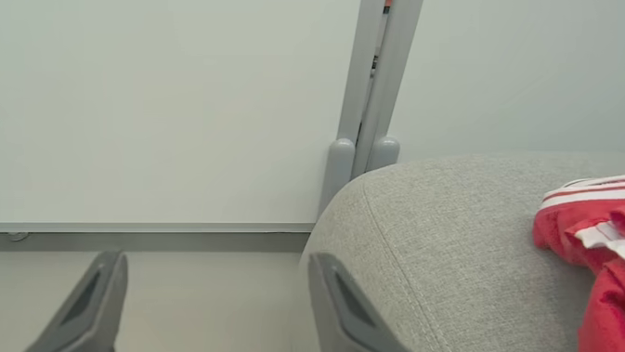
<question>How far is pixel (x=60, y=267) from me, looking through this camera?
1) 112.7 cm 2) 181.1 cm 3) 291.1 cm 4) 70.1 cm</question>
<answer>4</answer>
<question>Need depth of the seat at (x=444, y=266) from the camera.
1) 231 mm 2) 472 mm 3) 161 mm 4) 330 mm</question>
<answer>4</answer>
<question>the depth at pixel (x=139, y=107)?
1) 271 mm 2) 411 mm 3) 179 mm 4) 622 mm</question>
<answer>4</answer>
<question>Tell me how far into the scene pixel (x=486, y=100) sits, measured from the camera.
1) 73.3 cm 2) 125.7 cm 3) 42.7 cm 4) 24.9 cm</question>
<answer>1</answer>
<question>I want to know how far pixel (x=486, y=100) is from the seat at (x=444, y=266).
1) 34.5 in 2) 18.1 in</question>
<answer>2</answer>
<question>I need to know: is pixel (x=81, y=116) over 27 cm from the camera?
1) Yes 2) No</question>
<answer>1</answer>
